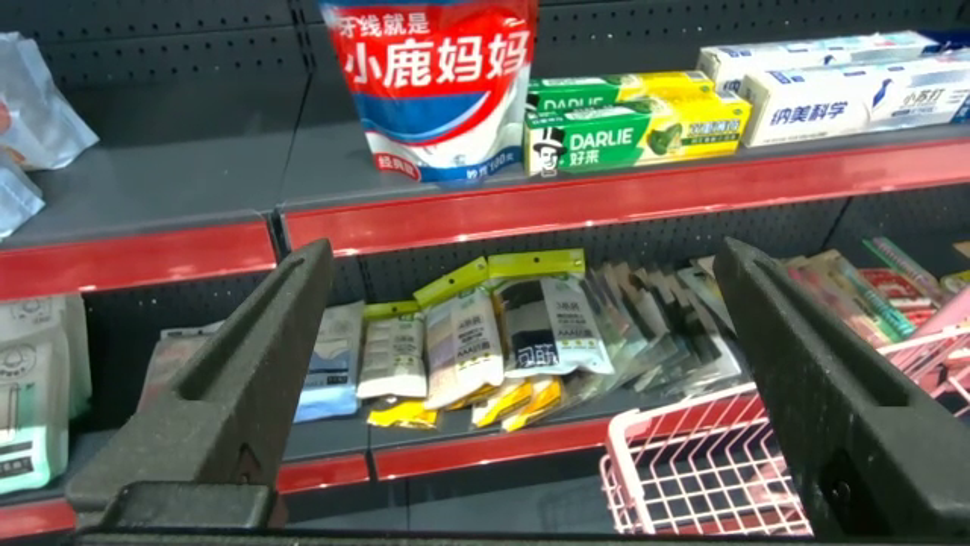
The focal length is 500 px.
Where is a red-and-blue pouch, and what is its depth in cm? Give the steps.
Position in the image: (432, 84)
Endpoints: (350, 91), (525, 91)
Size in pixels = 525 - 350 = 175 px
Real size: about 13.1 cm
Depth = focal length * real size / size in pixels = 500 * 13.1 / 175 = 37.4 cm
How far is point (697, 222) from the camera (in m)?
0.91
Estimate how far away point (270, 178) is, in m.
0.43
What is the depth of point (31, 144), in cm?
43.4
